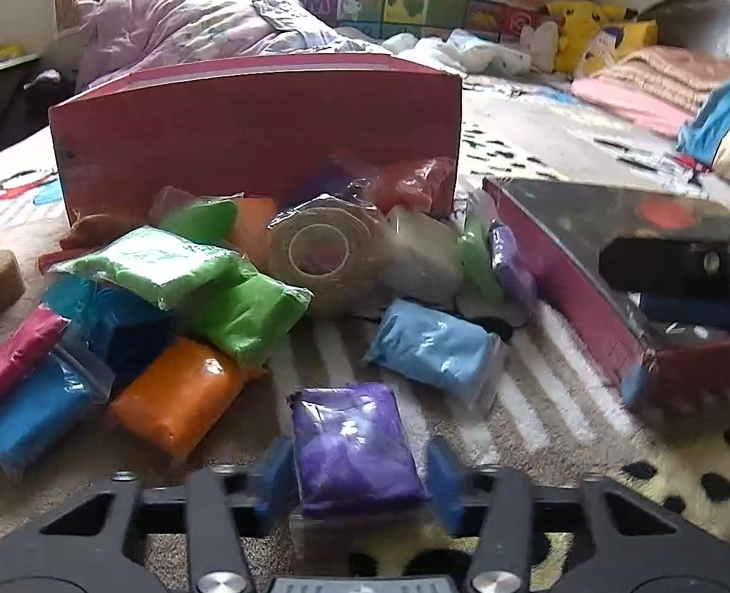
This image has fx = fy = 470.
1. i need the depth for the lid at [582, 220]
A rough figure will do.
28 centimeters
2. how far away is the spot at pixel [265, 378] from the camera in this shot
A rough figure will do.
19 centimeters
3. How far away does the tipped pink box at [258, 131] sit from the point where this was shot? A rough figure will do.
27 centimeters
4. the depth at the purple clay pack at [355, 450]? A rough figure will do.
13 centimeters
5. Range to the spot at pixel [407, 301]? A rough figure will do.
21 centimeters
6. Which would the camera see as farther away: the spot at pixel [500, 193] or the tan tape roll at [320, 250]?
the spot at pixel [500, 193]
